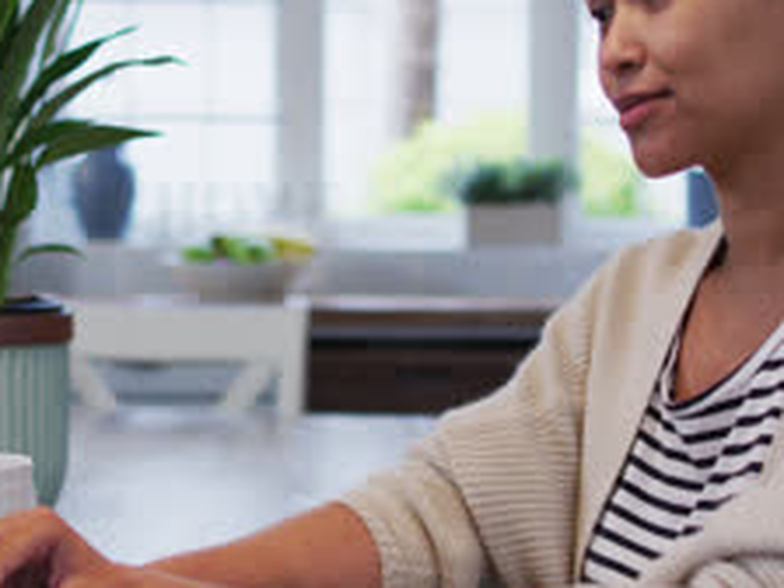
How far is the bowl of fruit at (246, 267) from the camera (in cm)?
315.8
